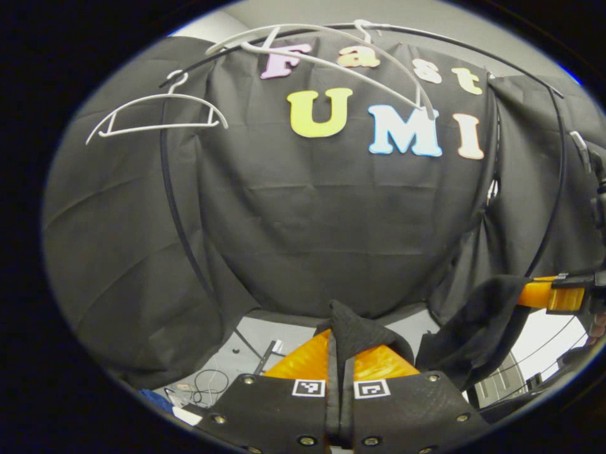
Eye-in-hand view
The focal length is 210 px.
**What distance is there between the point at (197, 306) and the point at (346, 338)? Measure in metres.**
about 1.118 m

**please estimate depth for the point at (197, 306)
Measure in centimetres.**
about 92.9 cm

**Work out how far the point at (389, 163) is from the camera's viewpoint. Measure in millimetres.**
about 847 mm

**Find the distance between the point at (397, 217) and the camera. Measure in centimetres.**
about 92.6 cm

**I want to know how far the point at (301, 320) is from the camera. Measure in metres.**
about 1.195 m

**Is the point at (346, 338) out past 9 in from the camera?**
no

